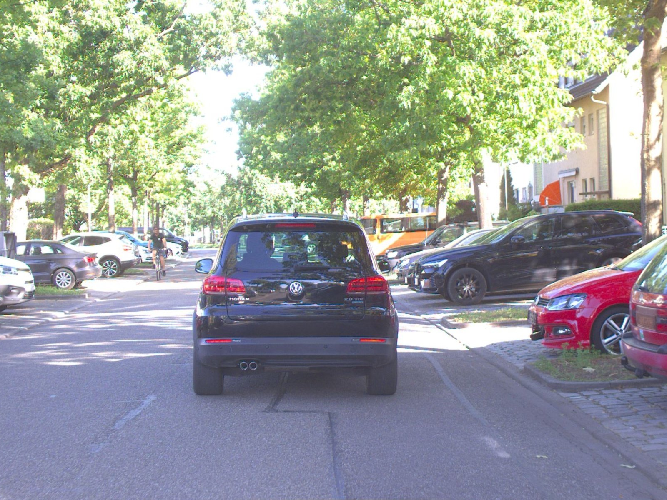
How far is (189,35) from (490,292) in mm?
19226

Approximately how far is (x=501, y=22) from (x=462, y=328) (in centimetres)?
1619

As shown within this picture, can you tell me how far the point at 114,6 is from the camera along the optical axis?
136 ft

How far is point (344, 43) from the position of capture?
40.8 m

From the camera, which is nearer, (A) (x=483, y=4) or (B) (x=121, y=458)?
(B) (x=121, y=458)

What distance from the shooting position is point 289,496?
28.0ft

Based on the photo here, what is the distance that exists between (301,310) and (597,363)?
156 inches

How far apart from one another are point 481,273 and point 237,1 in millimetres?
16768

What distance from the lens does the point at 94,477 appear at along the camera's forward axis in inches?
366

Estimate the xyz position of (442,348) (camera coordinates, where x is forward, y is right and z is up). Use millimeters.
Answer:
(18983, 1454, -1295)

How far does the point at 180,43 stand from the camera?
138 ft

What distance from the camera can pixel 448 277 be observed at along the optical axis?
2698cm

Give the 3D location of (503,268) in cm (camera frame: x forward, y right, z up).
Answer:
(2716, 323, -35)

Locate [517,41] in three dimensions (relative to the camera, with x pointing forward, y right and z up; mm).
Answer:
(42002, 5421, 6094)

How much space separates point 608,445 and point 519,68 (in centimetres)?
3068

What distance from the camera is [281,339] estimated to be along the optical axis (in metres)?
11.8

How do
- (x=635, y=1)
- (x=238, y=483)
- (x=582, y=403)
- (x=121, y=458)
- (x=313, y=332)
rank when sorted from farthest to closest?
(x=635, y=1) > (x=582, y=403) > (x=313, y=332) > (x=121, y=458) > (x=238, y=483)

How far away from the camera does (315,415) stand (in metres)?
12.2

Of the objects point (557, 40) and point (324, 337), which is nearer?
point (324, 337)

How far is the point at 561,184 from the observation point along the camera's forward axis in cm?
6754

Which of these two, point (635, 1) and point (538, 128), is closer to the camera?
point (635, 1)

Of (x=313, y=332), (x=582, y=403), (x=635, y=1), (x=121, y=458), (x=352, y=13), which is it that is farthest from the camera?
(x=352, y=13)

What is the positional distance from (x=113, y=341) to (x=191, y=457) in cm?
1177
